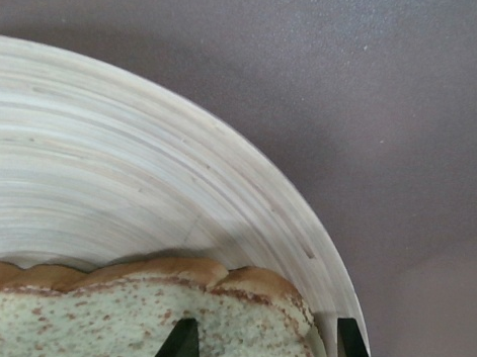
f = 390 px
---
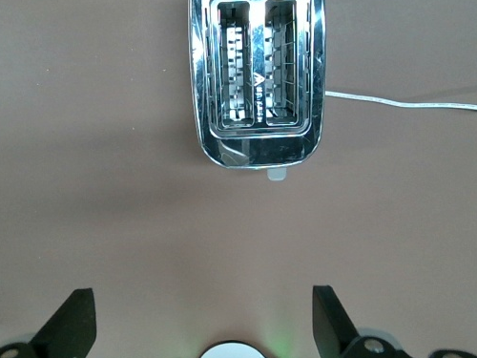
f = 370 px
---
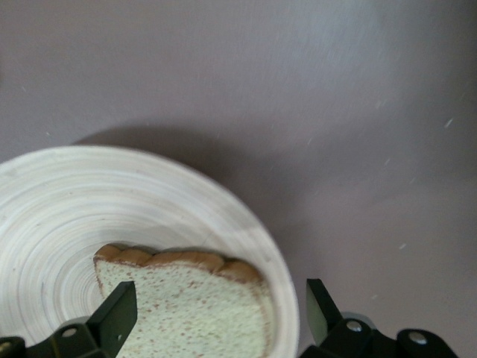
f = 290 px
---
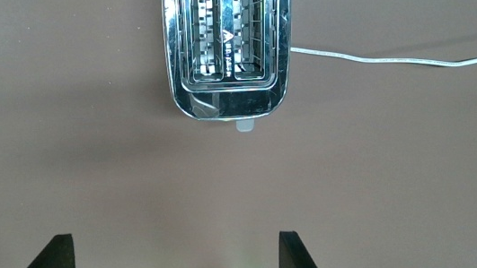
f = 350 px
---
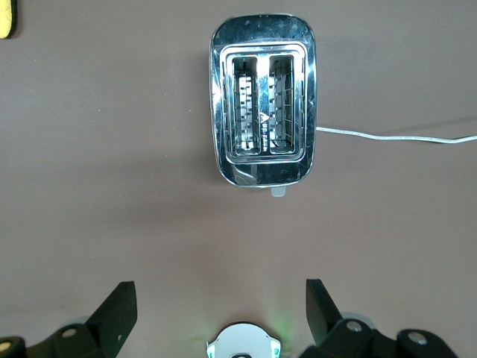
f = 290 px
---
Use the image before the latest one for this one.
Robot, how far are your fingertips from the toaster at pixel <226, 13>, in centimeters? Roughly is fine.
31 centimeters.

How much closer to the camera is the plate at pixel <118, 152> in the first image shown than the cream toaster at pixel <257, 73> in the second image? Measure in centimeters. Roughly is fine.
28 centimeters.

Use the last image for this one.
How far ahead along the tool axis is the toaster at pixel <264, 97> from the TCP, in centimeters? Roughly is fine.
27 centimeters.

